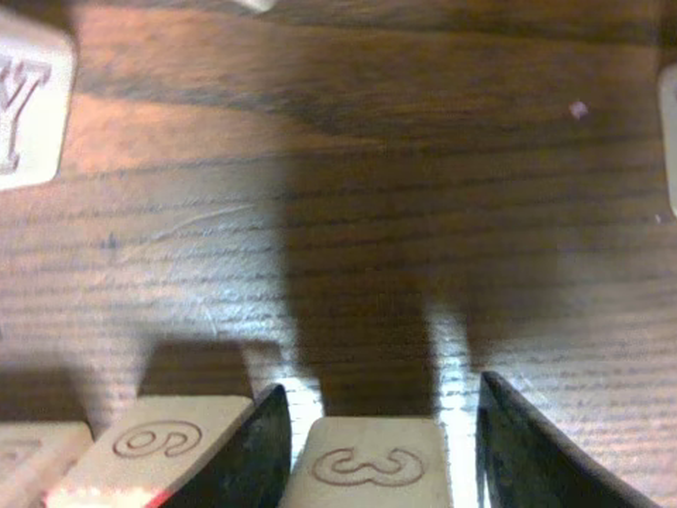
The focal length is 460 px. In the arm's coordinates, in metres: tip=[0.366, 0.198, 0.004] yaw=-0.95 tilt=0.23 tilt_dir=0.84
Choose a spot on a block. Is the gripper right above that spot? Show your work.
Block: pixel (371, 463)
Going straight down, the gripper lands at: (371, 420)
Error right in the image ≈ 0.001 m
Error up in the image ≈ -0.003 m
Image right, in the arm's axes = (cos(yaw), sin(yaw)) = (cos(-0.95), sin(-0.95)) = (0.582, -0.813)
Image up, in the arm's axes = (-sin(yaw), cos(yaw)) = (0.813, 0.582)
Move = error right × image right + error up × image up = 0.001 × (0.582, -0.813) + (-0.003) × (0.813, 0.582) = (-0.002, -0.003) m
Goal = tip + move = (0.366, 0.198) + (-0.002, -0.003) = (0.364, 0.195) m
Distance to move = √((-0.002)² + (-0.003)²) = 0.004 m
Lined up (within 0.02 m)? 0.004 < 0.02, so yes
